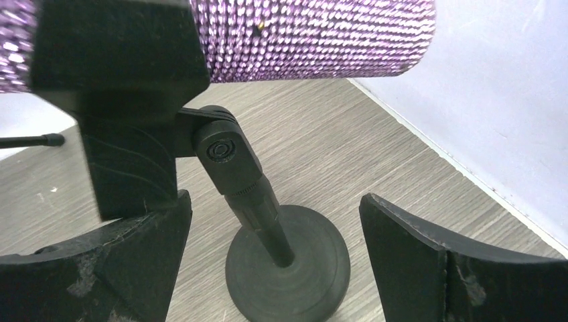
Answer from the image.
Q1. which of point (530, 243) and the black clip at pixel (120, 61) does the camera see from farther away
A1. Point (530, 243)

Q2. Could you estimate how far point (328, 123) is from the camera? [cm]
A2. 34.4 centimeters

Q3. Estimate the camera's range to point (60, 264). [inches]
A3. 2.4 inches

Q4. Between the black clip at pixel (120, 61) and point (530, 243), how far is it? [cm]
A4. 31.0 centimeters

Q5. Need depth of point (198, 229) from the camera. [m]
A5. 0.292 meters

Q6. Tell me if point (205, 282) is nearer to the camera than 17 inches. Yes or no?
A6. Yes

